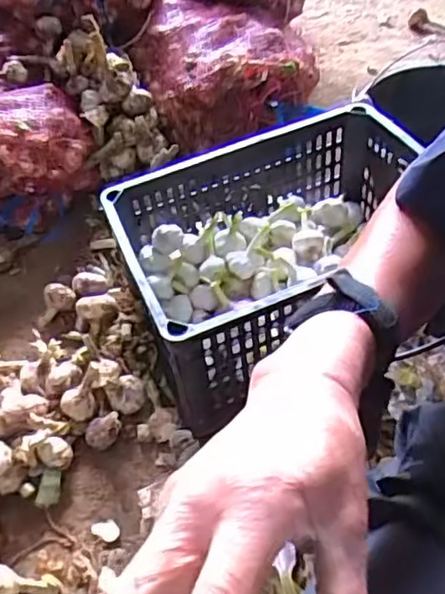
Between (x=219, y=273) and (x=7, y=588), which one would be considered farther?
(x=219, y=273)

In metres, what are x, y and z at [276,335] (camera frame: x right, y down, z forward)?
(0.068, 0.048, 0.769)

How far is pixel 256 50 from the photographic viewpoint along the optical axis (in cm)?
111.6

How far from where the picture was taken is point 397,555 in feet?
1.216

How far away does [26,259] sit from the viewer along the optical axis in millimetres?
1044

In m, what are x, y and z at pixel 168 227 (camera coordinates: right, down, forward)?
(-0.082, -0.104, 0.893)

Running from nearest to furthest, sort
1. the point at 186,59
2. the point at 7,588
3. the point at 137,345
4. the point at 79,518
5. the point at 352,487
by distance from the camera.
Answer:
the point at 352,487, the point at 7,588, the point at 79,518, the point at 137,345, the point at 186,59

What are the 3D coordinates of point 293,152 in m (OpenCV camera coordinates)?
(0.112, -0.229, 0.938)

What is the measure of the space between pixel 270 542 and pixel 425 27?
1593mm

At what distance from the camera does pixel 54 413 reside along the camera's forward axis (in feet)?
2.793

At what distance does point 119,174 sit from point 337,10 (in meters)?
0.884

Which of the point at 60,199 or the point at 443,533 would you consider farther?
the point at 60,199

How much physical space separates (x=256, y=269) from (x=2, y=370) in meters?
0.405

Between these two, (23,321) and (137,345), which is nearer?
(137,345)

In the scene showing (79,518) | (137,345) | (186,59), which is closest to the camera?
(79,518)

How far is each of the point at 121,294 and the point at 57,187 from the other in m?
0.241

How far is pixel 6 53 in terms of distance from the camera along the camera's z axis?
109.5cm

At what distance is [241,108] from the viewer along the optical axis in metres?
1.125

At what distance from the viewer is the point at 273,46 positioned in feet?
3.725

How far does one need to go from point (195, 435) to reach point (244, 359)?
0.134 meters

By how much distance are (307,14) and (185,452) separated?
1.221 meters

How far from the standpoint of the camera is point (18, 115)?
3.226ft

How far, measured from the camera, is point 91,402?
0.848 metres
